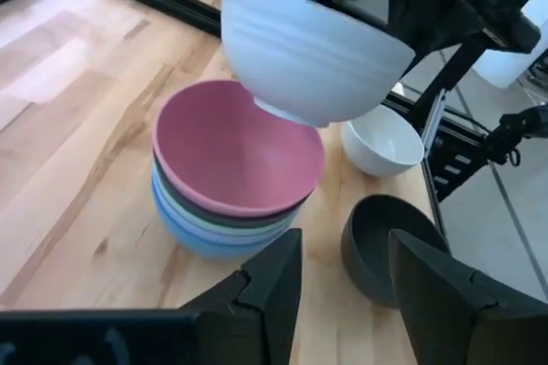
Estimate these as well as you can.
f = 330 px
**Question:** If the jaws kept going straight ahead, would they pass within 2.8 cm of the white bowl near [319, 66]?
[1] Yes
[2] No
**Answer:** [2] No

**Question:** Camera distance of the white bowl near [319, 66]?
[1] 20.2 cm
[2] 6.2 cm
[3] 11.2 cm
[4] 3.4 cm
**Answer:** [1] 20.2 cm

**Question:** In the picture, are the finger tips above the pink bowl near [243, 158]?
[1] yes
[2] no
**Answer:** [2] no

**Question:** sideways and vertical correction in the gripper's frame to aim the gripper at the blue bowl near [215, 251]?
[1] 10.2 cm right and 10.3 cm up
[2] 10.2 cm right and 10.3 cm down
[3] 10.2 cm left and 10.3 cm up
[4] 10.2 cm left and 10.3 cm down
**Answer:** [4] 10.2 cm left and 10.3 cm down

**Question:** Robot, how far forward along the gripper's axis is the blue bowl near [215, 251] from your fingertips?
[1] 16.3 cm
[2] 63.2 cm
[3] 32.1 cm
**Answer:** [1] 16.3 cm

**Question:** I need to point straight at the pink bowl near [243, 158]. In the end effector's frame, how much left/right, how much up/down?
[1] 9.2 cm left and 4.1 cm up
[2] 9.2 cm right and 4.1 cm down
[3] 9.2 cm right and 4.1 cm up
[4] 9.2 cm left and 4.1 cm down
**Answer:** [4] 9.2 cm left and 4.1 cm down

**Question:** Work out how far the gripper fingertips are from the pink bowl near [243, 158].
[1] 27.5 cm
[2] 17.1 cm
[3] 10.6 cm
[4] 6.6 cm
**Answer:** [1] 27.5 cm

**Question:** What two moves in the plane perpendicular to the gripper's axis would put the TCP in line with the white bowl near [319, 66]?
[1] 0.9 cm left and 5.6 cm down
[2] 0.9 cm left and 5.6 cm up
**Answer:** [2] 0.9 cm left and 5.6 cm up

